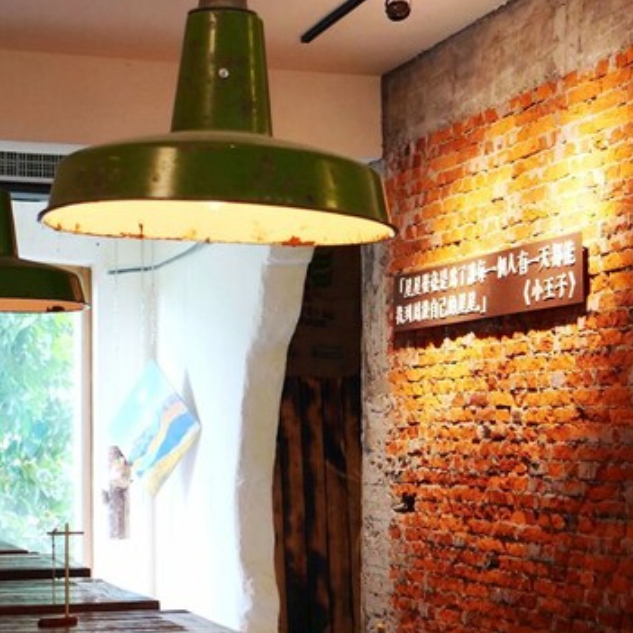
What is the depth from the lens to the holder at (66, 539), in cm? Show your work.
Opposite edges: (58, 526), (58, 629)
Real size across the line of sight ≈ 21.7 cm
Size in the image = 629 - 526 = 103 px
Focal length ≈ 1680 px
Distance = focal length × real size / size in the image = 1680 × 21.7 / 103 = 353.9 cm
